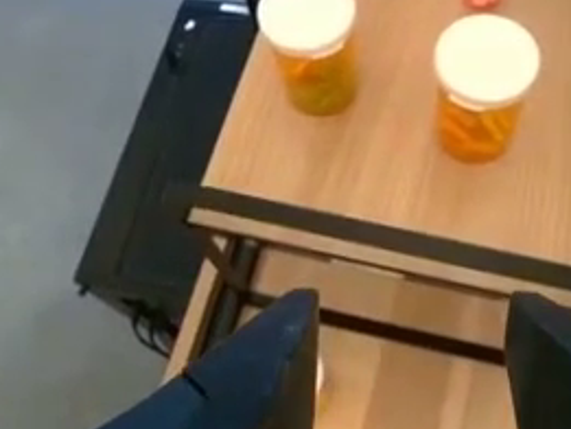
the surface at <340, 294> observed depth (inches)	19.2
which nearer the surface at <211, 12> or the surface at <451, 152>	surface at <451, 152>
the surface at <165, 163> depth estimate (inches)	36.2
closer one (the surface at <248, 79>, the surface at <27, 421>)	surface at <248, 79>
the surface at <176, 237> depth (inches)	34.8
